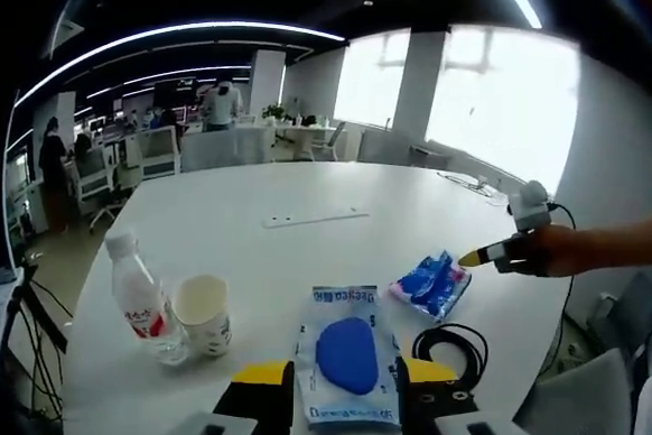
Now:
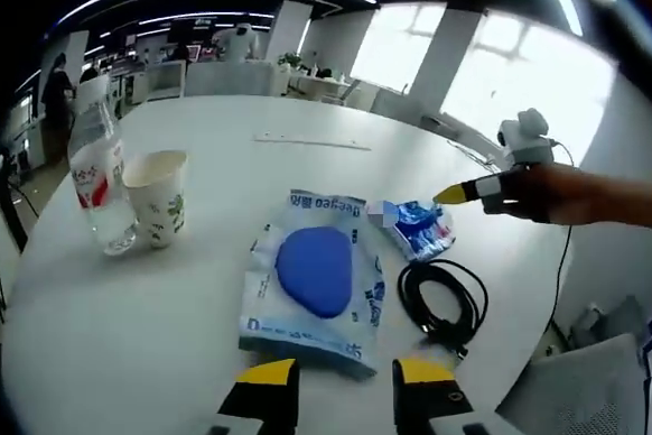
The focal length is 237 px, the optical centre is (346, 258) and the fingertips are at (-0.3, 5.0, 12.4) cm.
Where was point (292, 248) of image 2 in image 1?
[327, 343]
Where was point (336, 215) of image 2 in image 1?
[355, 305]
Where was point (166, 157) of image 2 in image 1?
[208, 289]
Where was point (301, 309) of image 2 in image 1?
[344, 392]
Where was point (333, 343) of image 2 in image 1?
[371, 412]
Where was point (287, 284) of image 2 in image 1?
[328, 374]
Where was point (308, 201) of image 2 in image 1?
[329, 295]
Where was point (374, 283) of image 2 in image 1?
[394, 358]
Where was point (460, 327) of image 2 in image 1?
[467, 378]
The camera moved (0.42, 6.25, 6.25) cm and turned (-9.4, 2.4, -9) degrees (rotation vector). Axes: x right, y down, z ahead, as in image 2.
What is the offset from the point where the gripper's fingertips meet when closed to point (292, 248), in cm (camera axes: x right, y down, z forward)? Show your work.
Match in image 1: (327, 343)
Lens distortion: too large to triangulate
Depth ≈ 22.6 cm
Right of the camera = (x - centre x) · depth / focal length = (292 - 346) · 22.6 / 237 = -5.1 cm
Down from the camera = (y - centre y) · depth / focal length = (248 - 258) · 22.6 / 237 = -1.0 cm
Offset = (right, down, depth) - fingertips = (-5.1, -1.0, 22.6) - (-0.3, 5.0, 12.4) = (-4.8, -6.0, 10.2) cm
Would closing now pinch that exact spot? no
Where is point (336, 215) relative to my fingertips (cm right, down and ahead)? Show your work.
Match in image 1: (355, 305)
Lens distortion: small
Corrected for the turn = (355, 305) rotated by (9.4, -2.4, 9) degrees = (341, 266)
Shift in y = 266 - 215 = 51 px
Pixels from centre = 266 - 258 = 8 px
Depth = (focal length · move down - pixels from centre · move ahead) / shift = (237 · 6.25 - 8 · 6.25) / 51 = (1481.25 - 50) / 51 = 1431.25 / 51 = 28.1 cm
Right of the camera = (x - centre x) · depth / focal length = (336 - 346) · 28.1 / 237 = -1.2 cm
Down from the camera = (y - centre y) · depth / focal length = (215 - 258) · 28.1 / 237 = -5.1 cm
Offset = (right, down, depth) - fingertips = (-1.2, -5.1, 28.1) - (-0.3, 5.0, 12.4) = (-0.9, -10.1, 15.7) cm
Would closing now pinch that exact spot? no
